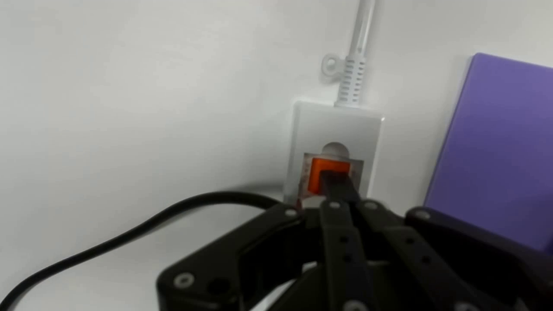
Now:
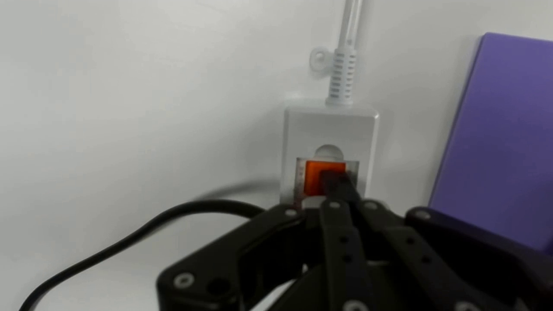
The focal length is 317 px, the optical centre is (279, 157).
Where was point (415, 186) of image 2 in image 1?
[413, 192]
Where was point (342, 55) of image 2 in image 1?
[352, 61]
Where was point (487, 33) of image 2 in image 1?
[478, 53]
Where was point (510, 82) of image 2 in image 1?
[500, 98]
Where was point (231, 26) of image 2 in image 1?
[250, 31]
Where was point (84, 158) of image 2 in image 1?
[93, 148]
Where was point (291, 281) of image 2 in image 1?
on the gripper
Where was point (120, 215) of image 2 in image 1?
[123, 208]
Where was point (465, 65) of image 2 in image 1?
[460, 80]
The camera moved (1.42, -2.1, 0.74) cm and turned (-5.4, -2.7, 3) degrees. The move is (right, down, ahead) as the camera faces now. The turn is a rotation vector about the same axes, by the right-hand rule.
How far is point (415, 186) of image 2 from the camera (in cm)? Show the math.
Same point in image 1: (413, 192)
Lens distortion: small
Corrected for the turn = (413, 192) rotated by (5.4, 2.7, -3) degrees = (431, 155)
Disparity in y = 155 - 186 = -31 px
Pixels from centre = 155 - 157 = -2 px
Depth = (focal length · move down - pixels from centre · move ahead) / disparity = (317 · (-2.1) - (-2) · 0.74) / (-31) = (-665.7 - (-1.48)) / (-31) = -664.22 / (-31) = 21.4 cm
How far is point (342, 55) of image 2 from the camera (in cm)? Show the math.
Same point in image 1: (352, 61)
Lens distortion: small
Corrected for the turn = (352, 61) rotated by (5.4, 2.7, -3) degrees = (365, 22)
Disparity in y = 22 - 55 = -33 px
Pixels from centre = 22 - 157 = -135 px
Depth = (focal length · move down - pixels from centre · move ahead) / disparity = (317 · (-2.1) - (-135) · 0.74) / (-33) = (-665.7 - (-99.9)) / (-33) = -565.8 / (-33) = 17.1 cm
